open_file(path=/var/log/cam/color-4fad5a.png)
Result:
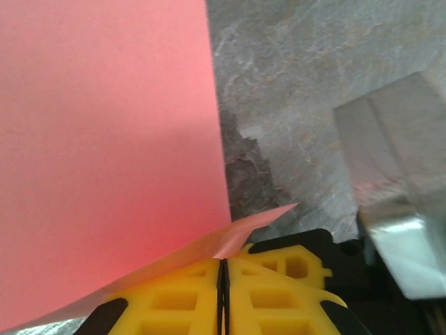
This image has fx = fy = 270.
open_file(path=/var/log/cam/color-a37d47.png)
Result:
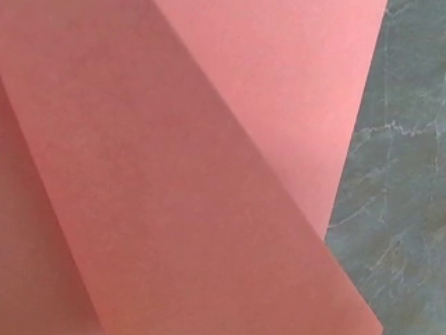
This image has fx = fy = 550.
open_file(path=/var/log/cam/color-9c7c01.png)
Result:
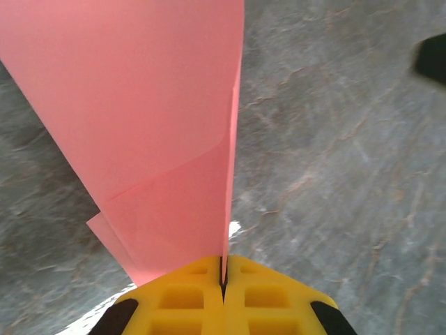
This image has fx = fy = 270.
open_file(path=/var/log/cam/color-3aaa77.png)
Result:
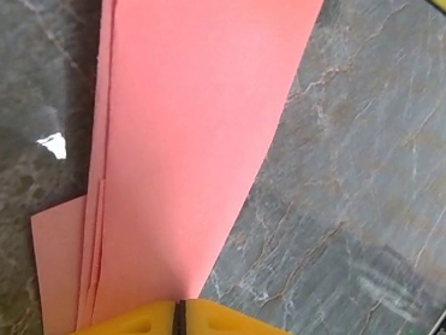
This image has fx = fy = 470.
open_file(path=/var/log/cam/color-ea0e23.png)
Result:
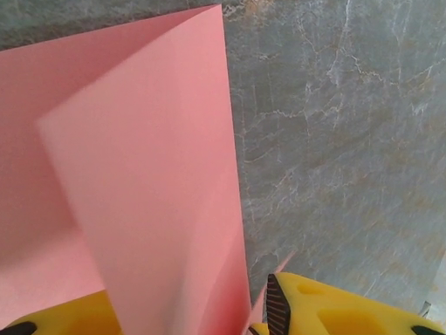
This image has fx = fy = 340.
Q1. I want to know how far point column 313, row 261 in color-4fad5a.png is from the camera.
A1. 0.109 m

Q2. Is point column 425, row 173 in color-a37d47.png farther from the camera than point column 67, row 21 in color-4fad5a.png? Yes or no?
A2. yes

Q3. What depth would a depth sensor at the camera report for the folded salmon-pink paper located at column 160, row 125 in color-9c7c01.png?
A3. 0.121 m

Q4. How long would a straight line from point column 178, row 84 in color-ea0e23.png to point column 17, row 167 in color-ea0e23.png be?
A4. 0.052 m

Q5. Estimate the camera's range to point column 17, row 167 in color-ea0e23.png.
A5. 0.088 m

